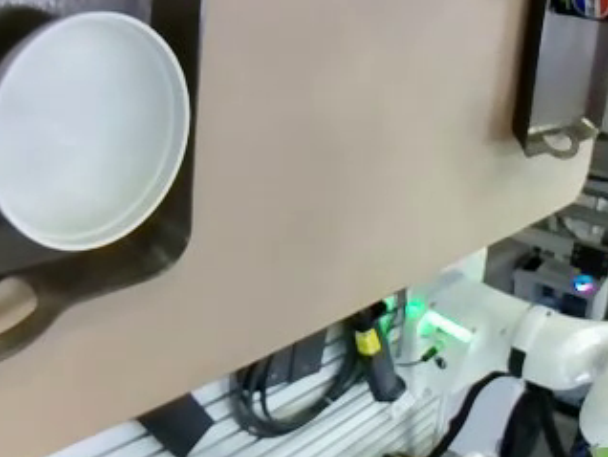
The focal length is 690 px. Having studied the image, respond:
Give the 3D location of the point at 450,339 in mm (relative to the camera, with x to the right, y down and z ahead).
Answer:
(210, 161, 972)

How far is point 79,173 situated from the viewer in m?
0.368

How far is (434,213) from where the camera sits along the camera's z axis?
67.7 centimetres

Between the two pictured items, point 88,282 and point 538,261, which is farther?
point 538,261

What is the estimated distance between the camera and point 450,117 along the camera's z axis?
641mm

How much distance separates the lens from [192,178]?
0.411 m

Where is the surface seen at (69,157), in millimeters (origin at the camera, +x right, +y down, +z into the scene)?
(-129, -39, 363)

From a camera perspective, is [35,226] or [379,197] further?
[379,197]

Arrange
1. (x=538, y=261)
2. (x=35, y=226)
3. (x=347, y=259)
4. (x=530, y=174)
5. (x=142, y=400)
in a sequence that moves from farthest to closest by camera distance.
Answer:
(x=538, y=261) > (x=530, y=174) > (x=347, y=259) > (x=142, y=400) > (x=35, y=226)

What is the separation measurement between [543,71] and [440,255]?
0.248 metres

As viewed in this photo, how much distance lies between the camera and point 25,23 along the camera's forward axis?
32.0 centimetres

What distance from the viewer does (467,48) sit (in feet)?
2.056

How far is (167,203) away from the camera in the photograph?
1.364ft

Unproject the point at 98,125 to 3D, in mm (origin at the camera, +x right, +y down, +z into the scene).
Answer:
(-114, -57, 368)

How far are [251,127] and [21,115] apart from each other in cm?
16.8

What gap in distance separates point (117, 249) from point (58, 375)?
0.284 ft

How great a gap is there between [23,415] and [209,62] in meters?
0.245

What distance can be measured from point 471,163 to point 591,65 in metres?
0.294

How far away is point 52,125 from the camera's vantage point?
350 millimetres

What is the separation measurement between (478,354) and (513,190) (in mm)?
274

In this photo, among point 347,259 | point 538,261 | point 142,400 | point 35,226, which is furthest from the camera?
point 538,261

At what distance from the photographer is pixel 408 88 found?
578mm

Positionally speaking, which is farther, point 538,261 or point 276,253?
point 538,261
